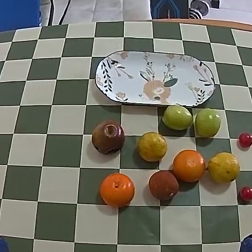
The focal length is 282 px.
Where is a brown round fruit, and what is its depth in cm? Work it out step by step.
Position in the image: (164, 184)
Endpoints: (155, 172), (172, 198)
Apparent size = √((172 − 155)² + (198 − 172)²) = 31 px
Real size ≈ 5.6 cm
Depth = focal length × real size ÷ apparent size = 282 × 5.6 ÷ 31 = 50.9 cm
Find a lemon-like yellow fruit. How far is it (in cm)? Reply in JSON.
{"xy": [223, 167], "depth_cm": 50.5}
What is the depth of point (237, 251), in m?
0.49
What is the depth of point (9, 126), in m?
0.60
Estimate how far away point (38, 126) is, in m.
0.60
